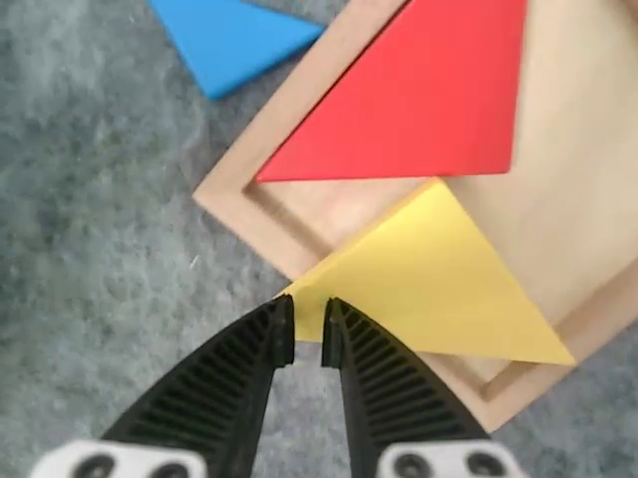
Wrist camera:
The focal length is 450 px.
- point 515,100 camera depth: 12 cm
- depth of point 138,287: 14 cm
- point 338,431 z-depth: 16 cm
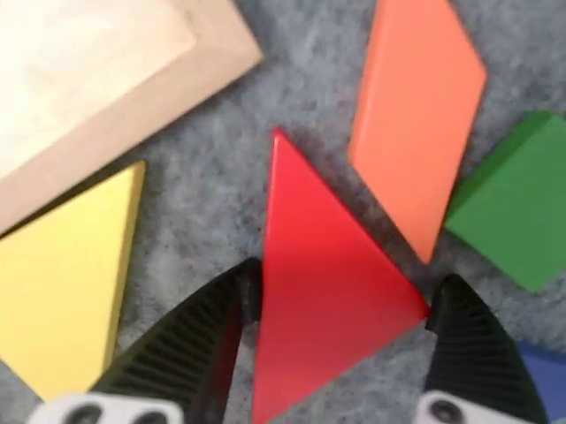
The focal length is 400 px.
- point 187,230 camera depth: 11 cm
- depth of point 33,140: 9 cm
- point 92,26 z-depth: 8 cm
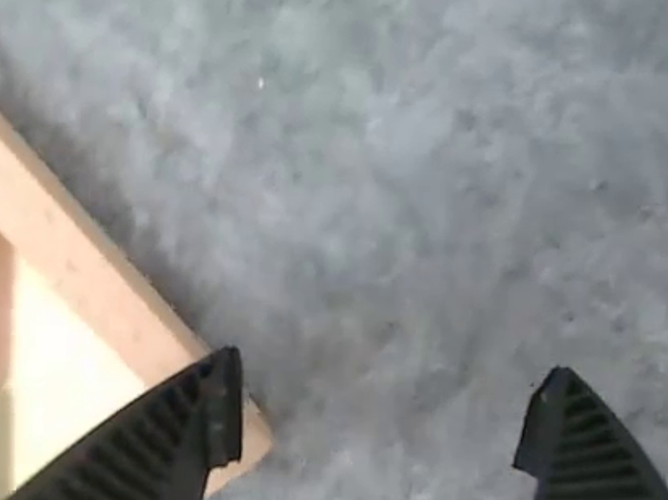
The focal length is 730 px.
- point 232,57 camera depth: 11 cm
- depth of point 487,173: 13 cm
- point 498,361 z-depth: 14 cm
